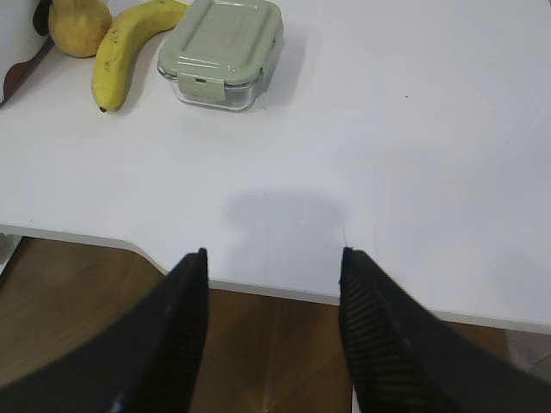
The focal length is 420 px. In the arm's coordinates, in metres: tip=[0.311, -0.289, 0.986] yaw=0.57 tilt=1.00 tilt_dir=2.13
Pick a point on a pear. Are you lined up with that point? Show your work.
Pear: at (80, 23)
Spot straight below the gripper: (264, 389)
Offset right in the picture ≈ -0.196 m
Offset up in the picture ≈ 0.354 m
Picture right, in the arm's axes = (cos(yaw), sin(yaw)) = (cos(0.57), sin(0.57)) = (0.842, 0.540)
Picture up, in the arm's axes = (-sin(yaw), cos(yaw)) = (-0.540, 0.842)
Move = offset right × picture right + offset up × picture up = -0.196 × (0.842, 0.540) + 0.354 × (-0.540, 0.842) = (-0.356, 0.192) m
Target = tip + move = (0.311, -0.289) + (-0.356, 0.192) = (-0.045, -0.097) m
Length of the move = √((-0.356)² + 0.192²) = 0.404 m
Lined up (within 0.02 m)? 0.404 ≥ 0.02, so no
